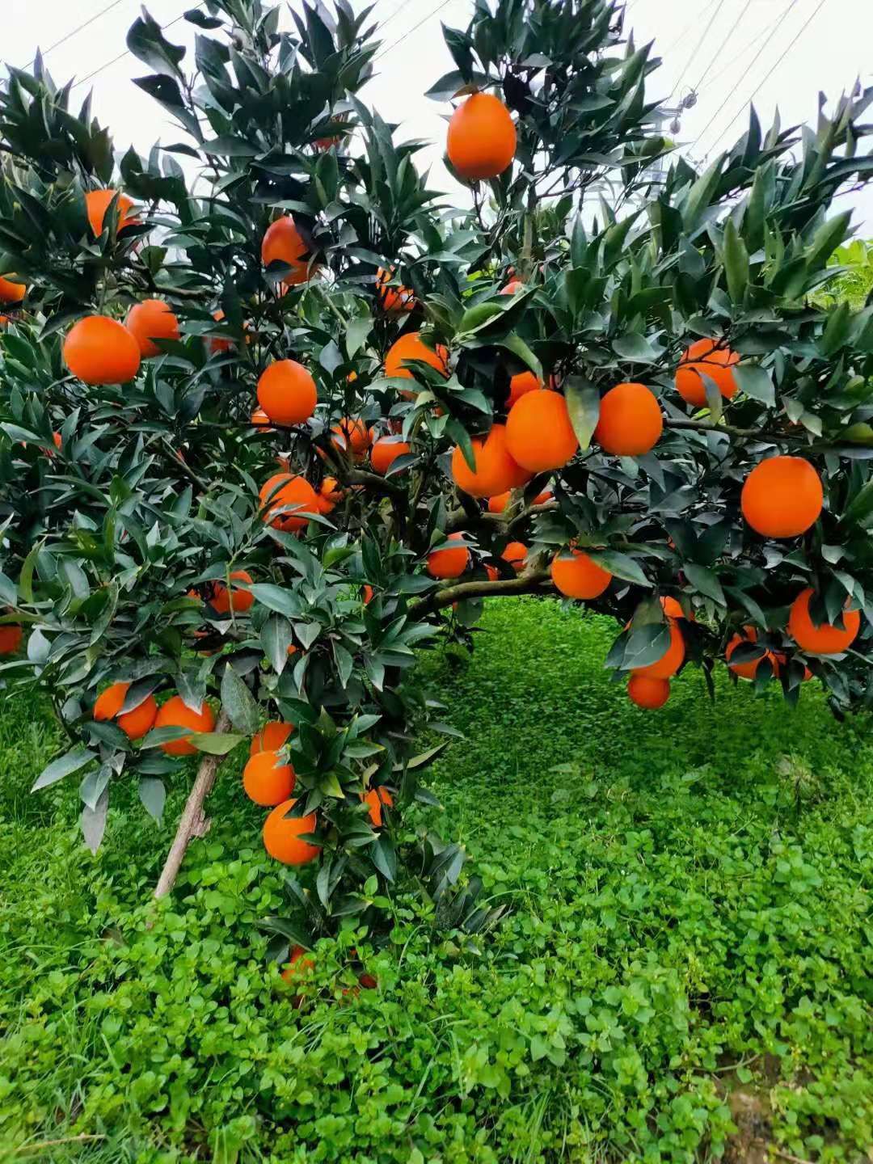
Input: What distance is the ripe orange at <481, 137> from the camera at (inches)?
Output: 36.8 in
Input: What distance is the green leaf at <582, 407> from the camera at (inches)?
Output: 32.1 in
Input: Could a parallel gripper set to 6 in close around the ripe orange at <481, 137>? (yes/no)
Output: yes
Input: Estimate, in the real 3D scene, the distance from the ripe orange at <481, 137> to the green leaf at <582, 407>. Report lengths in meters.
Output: 0.331 m
